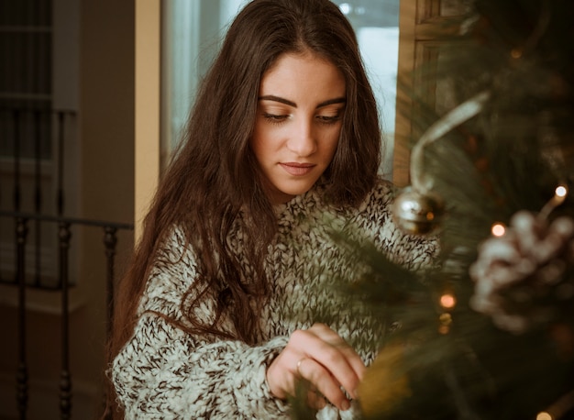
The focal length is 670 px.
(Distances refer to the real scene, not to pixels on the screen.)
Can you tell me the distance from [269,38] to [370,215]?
16.0 inches

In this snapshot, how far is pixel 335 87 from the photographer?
112 cm

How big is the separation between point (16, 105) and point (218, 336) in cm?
401

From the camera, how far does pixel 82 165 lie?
393 centimetres

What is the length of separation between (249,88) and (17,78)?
3.85 meters

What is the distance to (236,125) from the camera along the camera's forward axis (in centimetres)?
117

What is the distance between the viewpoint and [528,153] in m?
0.34

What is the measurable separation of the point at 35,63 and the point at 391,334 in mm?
4509

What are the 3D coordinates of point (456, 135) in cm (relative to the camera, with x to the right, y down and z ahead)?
(9, -4, 36)

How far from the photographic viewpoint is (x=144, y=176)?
1.99m

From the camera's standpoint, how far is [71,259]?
13.3 ft

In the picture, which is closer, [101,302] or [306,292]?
[306,292]

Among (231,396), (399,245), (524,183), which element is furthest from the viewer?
(399,245)

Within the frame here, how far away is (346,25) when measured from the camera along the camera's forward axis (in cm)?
125

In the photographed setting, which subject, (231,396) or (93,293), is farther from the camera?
(93,293)

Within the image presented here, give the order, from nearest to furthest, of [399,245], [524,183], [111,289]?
[524,183] < [399,245] < [111,289]

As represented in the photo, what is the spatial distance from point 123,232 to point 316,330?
11.0ft

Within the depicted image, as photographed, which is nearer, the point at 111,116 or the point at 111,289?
the point at 111,289

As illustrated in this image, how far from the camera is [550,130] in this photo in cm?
33

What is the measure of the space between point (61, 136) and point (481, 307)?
4015mm

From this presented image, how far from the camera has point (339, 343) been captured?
388mm

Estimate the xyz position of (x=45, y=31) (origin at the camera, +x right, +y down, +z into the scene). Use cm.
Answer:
(-153, -113, 422)

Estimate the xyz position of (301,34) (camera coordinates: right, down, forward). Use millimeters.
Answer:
(24, -300, 1142)
